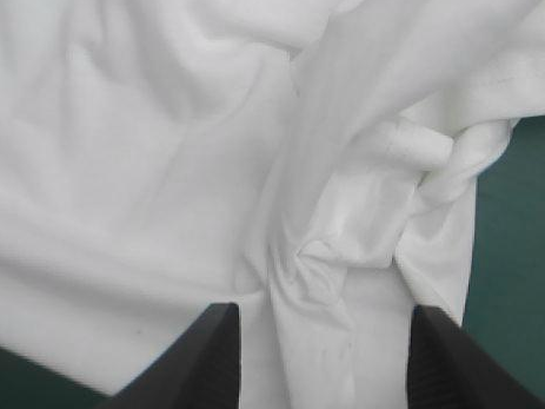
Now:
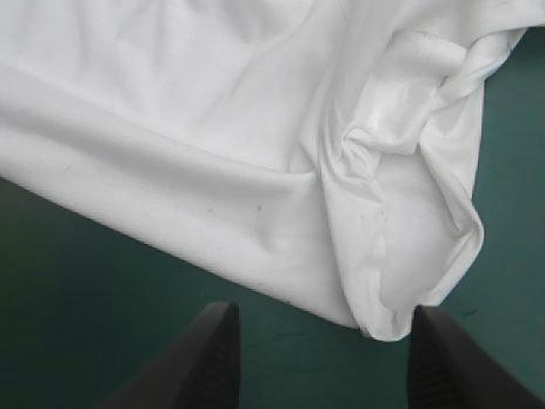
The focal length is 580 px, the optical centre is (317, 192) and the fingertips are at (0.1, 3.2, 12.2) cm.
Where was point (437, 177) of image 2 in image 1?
[417, 297]
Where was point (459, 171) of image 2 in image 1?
[446, 288]
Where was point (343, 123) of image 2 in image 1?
[294, 240]
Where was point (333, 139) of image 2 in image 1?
[284, 258]
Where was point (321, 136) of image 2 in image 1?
[270, 251]
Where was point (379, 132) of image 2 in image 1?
[343, 244]
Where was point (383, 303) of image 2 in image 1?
out of view
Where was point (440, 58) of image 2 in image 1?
[419, 154]
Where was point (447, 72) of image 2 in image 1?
[429, 168]
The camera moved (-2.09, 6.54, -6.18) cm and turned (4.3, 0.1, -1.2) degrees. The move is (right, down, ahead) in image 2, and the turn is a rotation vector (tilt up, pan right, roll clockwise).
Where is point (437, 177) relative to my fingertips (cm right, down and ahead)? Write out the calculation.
In image 1: (417, 297)
Lens distortion: small
Corrected for the turn = (417, 297) rotated by (-4.3, -0.1, 1.2) degrees = (415, 345)
Disparity in y = 345 - 177 = 168 px
Pixels from centre = 345 - 192 = 153 px
Depth = (focal length * move down - pixels from centre * move ahead) / disparity = (580 * 6.54 - 153 * (-6.18)) / 168 = (3793.2 - (-945.54)) / 168 = 4738.74 / 168 = 28.2 cm
Right of the camera = (x - centre x) * depth / focal length = (437 - 317) * 28.2 / 580 = 5.8 cm
Down from the camera = (y - centre y) * depth / focal length = (177 - 192) * 28.2 / 580 = -0.7 cm
From the fingertips = (right, down, depth) - fingertips = (5.8, -0.7, 28.2) - (0.1, 3.2, 12.2) = (5.7, -3.9, 16.0) cm
Is that point where the fingertips would close? no
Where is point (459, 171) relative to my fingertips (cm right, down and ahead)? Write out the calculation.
In image 1: (446, 288)
Lens distortion: small
Corrected for the turn = (446, 288) rotated by (-4.3, -0.1, 1.2) degrees = (444, 336)
Disparity in y = 336 - 171 = 165 px
Pixels from centre = 336 - 192 = 144 px
Depth = (focal length * move down - pixels from centre * move ahead) / disparity = (580 * 6.54 - 144 * (-6.18)) / 165 = (3793.2 - (-889.92)) / 165 = 4683.12 / 165 = 28.4 cm
Right of the camera = (x - centre x) * depth / focal length = (459 - 317) * 28.4 / 580 = 7.0 cm
Down from the camera = (y - centre y) * depth / focal length = (171 - 192) * 28.4 / 580 = -1.0 cm
From the fingertips = (right, down, depth) - fingertips = (7.0, -1.0, 28.4) - (0.1, 3.2, 12.2) = (6.9, -4.2, 16.2) cm
Is that point where the fingertips would close? no
